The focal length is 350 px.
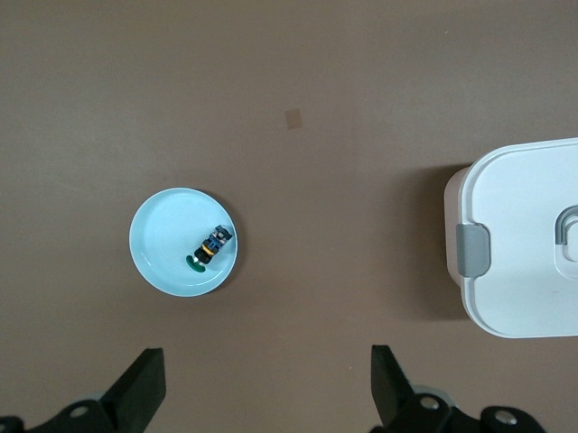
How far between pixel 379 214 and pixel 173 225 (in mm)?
344

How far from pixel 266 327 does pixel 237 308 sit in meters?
0.060

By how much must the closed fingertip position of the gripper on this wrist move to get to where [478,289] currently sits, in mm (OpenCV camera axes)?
(233, 20, 251)

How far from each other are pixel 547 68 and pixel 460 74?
0.127 meters

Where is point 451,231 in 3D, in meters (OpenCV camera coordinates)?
(0.225, 0.016, 0.493)

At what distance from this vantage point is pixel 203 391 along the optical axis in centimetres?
63.5

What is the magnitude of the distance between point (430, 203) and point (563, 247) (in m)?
0.193

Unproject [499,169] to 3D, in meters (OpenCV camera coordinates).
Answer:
(0.237, -0.058, 0.395)

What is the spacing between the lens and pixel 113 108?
0.575 m

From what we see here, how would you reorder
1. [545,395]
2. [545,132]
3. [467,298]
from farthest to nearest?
[545,395]
[545,132]
[467,298]

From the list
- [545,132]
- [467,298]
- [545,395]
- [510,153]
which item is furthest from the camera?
[545,395]

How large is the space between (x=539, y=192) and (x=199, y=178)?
1.561ft

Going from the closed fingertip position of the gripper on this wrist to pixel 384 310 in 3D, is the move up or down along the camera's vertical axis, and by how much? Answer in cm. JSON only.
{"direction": "down", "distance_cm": 9.1}

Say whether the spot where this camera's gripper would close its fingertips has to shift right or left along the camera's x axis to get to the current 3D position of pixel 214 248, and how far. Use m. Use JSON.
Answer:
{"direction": "left", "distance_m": 0.113}

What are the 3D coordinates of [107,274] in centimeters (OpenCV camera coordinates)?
(-32.6, 9.7, 61.7)

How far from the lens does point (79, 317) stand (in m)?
0.633

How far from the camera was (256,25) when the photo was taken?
1.776ft

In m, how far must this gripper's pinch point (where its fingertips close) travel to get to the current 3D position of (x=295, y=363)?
0.490

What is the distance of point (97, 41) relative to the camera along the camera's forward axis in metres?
0.562

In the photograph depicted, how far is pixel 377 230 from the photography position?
22.54 inches

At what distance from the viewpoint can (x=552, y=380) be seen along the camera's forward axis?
58.7 centimetres

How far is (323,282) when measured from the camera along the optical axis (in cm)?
59.1

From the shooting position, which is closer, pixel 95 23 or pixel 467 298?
pixel 467 298

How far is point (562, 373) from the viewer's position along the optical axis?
0.584 m

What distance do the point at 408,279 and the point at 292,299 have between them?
19.8cm

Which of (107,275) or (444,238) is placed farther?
(107,275)

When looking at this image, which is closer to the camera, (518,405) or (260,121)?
(260,121)
